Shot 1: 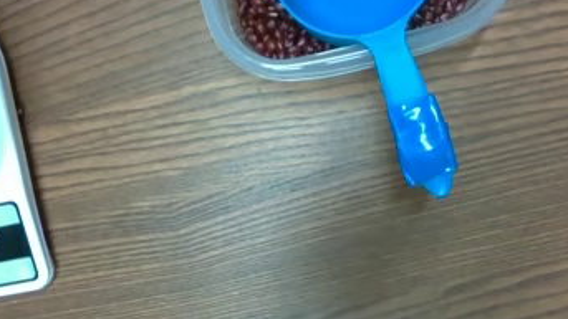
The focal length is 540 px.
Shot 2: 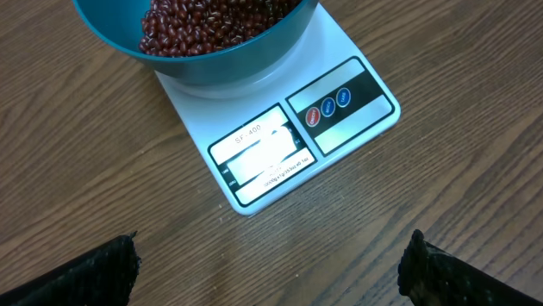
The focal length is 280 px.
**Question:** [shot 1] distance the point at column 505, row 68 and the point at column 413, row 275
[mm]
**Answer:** 142 mm

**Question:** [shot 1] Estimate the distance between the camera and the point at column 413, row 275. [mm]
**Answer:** 344 mm

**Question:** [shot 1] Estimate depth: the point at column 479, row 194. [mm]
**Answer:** 340 mm

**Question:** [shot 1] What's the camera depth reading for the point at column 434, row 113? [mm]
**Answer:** 261 mm

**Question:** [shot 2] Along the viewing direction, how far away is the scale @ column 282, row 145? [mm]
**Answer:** 216 mm

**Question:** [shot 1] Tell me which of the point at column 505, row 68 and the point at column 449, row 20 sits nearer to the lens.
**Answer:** the point at column 449, row 20

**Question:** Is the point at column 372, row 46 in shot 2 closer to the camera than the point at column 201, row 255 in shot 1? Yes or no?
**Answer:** yes

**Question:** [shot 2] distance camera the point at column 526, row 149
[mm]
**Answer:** 210 mm

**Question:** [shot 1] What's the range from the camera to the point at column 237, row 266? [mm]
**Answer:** 354 mm

